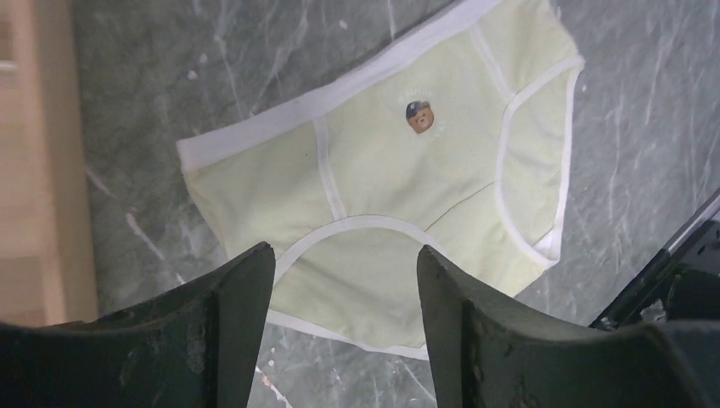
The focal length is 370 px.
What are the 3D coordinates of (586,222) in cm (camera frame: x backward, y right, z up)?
(-33.7, 21.1, -1.5)

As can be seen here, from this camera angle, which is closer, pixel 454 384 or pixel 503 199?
pixel 454 384

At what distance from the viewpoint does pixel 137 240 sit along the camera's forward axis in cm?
19.3

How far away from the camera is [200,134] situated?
7.83 inches

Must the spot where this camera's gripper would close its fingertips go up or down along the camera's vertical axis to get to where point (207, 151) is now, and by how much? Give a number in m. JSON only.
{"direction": "up", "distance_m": 0.048}

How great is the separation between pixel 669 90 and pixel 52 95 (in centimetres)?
49.0

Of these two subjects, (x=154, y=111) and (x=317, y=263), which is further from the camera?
(x=317, y=263)

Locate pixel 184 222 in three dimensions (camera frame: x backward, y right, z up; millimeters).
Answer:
(-201, -96, -9)

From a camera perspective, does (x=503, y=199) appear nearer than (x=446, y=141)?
No

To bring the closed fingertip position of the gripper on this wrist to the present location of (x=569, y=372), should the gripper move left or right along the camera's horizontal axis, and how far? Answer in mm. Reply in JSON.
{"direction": "right", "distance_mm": 34}

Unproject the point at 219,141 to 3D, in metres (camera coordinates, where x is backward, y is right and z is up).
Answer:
(-0.203, -0.077, 0.036)

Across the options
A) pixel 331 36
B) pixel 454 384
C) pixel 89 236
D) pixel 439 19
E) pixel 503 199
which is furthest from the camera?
pixel 503 199

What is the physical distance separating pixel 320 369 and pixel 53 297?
0.524 ft

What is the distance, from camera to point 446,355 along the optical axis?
0.099 metres

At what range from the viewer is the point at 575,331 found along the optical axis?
0.064 metres

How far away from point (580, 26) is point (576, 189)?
13.7cm

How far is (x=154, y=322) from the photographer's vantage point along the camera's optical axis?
0.070 m

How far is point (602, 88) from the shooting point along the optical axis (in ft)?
1.060

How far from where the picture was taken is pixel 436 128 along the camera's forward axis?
25.8 centimetres

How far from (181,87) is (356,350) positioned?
198 mm

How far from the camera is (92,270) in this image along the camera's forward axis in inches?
7.25

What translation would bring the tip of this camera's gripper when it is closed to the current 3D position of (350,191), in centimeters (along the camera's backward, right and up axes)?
(-8.9, 0.0, 2.7)

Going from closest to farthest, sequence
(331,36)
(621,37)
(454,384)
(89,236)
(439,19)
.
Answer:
1. (454,384)
2. (89,236)
3. (331,36)
4. (439,19)
5. (621,37)

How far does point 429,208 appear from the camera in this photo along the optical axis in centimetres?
26.5

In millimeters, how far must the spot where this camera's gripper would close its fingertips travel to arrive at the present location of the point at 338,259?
94

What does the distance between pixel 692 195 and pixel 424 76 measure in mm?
372

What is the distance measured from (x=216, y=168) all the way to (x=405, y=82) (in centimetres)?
13.3
